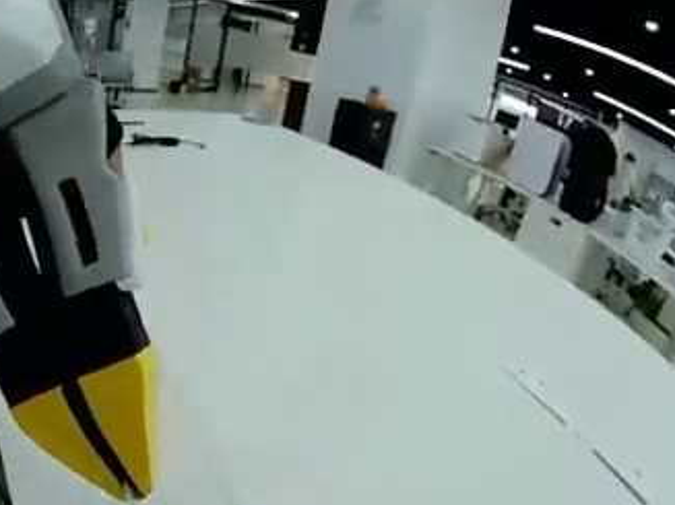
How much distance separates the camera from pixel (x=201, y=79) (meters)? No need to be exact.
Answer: I'd say 5.06 meters.
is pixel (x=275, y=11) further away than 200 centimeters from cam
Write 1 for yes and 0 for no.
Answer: 1
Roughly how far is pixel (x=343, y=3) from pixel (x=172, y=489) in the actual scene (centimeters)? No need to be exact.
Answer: Best guess: 305 centimeters.
